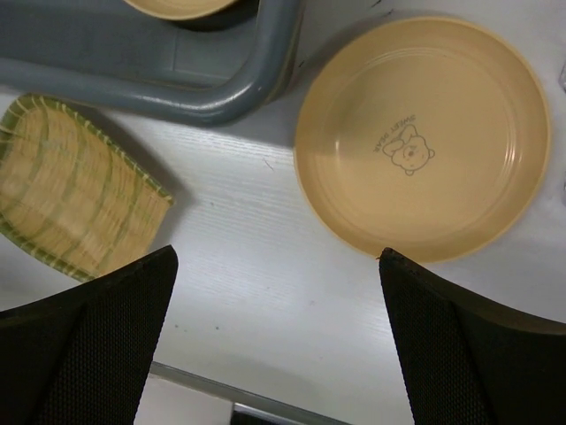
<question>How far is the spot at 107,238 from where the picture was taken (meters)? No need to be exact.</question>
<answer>0.37 meters</answer>
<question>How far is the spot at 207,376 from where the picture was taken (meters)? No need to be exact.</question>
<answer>0.38 meters</answer>
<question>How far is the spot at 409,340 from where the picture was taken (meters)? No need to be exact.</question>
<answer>0.11 meters</answer>
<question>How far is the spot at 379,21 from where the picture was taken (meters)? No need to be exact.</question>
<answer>0.30 meters</answer>
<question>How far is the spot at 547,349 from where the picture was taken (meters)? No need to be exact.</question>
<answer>0.05 meters</answer>
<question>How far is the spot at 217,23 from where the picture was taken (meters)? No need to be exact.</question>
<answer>0.32 meters</answer>
